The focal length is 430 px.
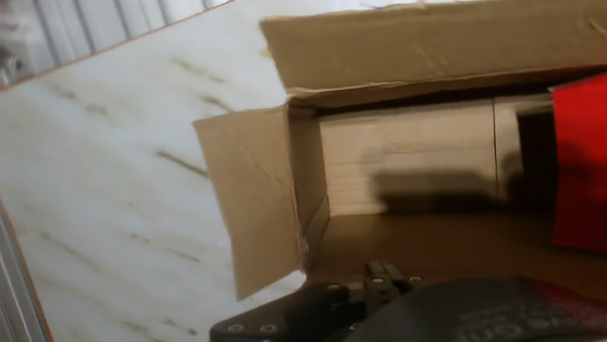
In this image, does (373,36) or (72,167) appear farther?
(72,167)

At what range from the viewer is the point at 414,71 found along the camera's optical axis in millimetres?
249

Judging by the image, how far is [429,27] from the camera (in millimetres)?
219

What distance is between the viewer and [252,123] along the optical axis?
264 mm

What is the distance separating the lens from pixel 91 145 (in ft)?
1.517

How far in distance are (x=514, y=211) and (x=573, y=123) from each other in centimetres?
13.2

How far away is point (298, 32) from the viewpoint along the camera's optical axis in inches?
9.02

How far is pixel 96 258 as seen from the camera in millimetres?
482

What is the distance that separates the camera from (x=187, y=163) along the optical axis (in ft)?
1.468

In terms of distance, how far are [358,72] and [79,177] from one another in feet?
1.184

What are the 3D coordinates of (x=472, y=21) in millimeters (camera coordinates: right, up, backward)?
(81, 75, -215)

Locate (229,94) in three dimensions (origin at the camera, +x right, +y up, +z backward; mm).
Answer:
(-81, 78, -429)

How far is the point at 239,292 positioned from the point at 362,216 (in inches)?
7.48

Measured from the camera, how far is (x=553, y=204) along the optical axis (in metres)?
0.388

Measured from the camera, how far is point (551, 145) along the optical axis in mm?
380

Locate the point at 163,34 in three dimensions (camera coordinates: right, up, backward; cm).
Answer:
(-14.7, 13.8, -43.2)

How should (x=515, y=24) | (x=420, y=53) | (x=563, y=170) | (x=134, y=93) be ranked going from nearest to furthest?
(x=515, y=24), (x=420, y=53), (x=563, y=170), (x=134, y=93)

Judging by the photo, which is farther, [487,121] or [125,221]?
[125,221]

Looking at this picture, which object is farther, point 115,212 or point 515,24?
point 115,212

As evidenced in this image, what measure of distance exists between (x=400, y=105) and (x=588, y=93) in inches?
6.21

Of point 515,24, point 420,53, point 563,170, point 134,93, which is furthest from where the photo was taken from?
point 134,93

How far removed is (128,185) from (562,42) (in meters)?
0.412

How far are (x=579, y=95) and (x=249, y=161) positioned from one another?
0.697ft
